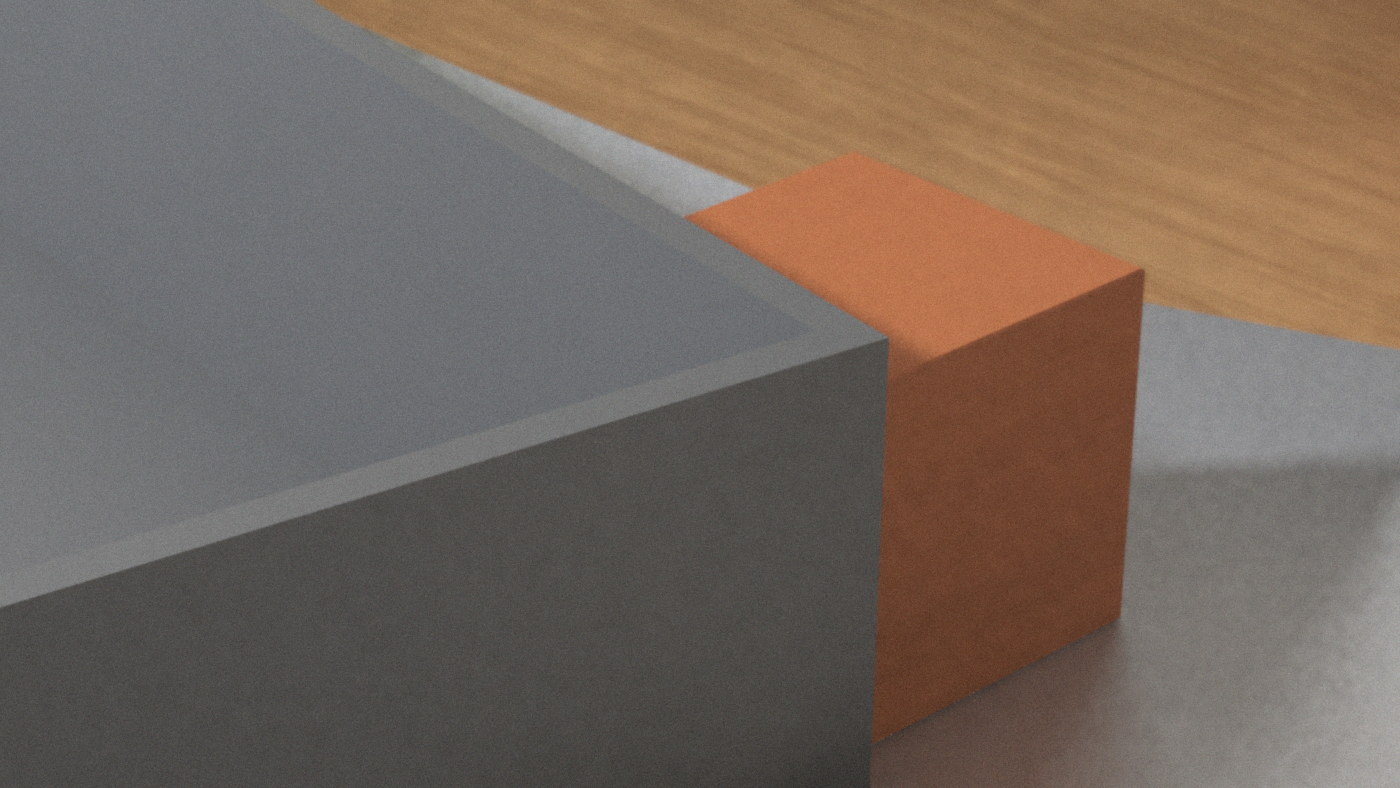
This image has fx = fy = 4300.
Prompt: How far from the point at 1206,218 is the point at 1234,142, in meters? Round it.
Response: The straight-line distance between the point at 1234,142 and the point at 1206,218 is 0.11 metres.

Prompt: Estimate how far from the lens the point at 1234,142 is. (in meters) Round it.
Response: From the look of it, the point at 1234,142 is 2.40 metres from the camera.

Prompt: camera to the point at 985,222 distance pls
(in meters) Round it.
Response: The point at 985,222 has a depth from the camera of 0.64 metres.

Prompt: Compute the norm of the vector from the point at 488,322 to the point at 998,641. (in meters) Round it.
Response: The distance from the point at 488,322 to the point at 998,641 is 0.09 metres.

Prompt: At what distance from the camera does the point at 488,322 appear, in meters? Round it.
Response: The point at 488,322 sits 0.63 metres from the camera.

